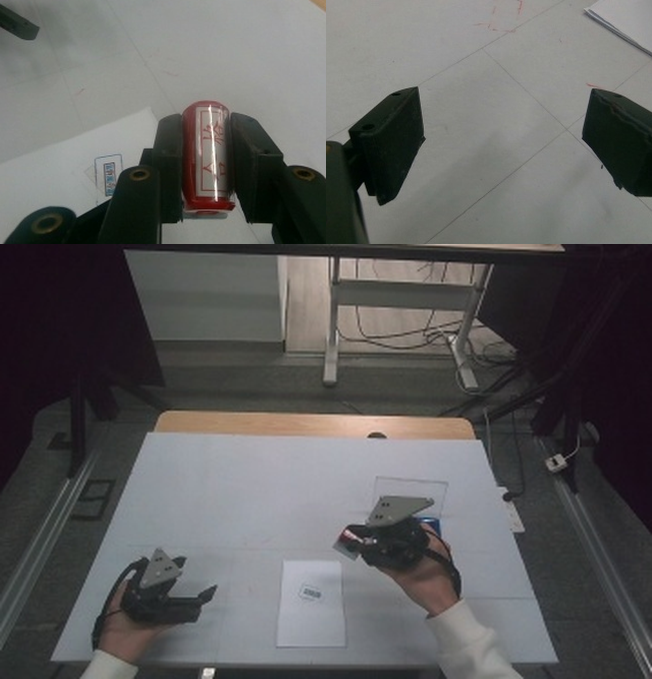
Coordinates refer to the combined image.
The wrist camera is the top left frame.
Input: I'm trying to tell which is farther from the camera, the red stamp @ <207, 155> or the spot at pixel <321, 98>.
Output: The spot at pixel <321, 98>
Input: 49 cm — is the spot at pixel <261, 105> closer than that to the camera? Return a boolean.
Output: True
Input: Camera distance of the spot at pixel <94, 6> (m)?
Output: Approximately 0.363 m
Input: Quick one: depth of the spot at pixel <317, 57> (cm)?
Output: Approximately 30.9 cm
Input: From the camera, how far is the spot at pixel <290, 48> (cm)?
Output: Approximately 31.8 cm
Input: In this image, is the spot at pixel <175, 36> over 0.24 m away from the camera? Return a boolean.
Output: True
